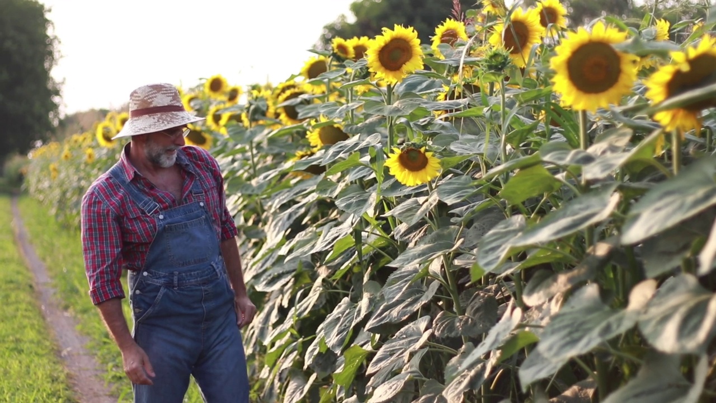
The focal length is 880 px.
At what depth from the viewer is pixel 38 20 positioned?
40.4 metres

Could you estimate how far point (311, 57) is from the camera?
434cm

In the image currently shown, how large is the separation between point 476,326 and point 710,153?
0.73 meters

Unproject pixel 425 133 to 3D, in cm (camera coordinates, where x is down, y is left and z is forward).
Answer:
(-22, -22, 286)

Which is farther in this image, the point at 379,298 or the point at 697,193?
the point at 379,298

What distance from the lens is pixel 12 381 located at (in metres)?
5.12

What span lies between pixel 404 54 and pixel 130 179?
1035 mm

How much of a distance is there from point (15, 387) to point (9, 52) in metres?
36.9

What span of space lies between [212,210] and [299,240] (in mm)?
352

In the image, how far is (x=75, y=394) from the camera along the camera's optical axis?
5094mm

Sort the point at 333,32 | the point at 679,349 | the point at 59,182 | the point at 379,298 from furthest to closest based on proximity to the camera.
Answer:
the point at 333,32 > the point at 59,182 > the point at 379,298 > the point at 679,349

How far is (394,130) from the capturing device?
10.2 feet

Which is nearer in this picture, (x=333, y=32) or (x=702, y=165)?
(x=702, y=165)

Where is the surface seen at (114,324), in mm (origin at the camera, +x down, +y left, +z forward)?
(411, 813, 2949)

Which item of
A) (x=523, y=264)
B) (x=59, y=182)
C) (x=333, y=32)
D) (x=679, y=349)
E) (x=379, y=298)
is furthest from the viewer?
(x=333, y=32)

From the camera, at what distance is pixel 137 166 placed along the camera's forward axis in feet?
10.3

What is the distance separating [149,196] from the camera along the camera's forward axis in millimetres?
3068

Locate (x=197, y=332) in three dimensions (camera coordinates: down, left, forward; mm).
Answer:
(466, 571, 3143)

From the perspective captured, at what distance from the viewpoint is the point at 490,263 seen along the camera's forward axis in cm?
167

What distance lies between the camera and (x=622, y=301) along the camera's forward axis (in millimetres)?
1827

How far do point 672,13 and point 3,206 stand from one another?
2051cm

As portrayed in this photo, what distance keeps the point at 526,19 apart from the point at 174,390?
68.8 inches
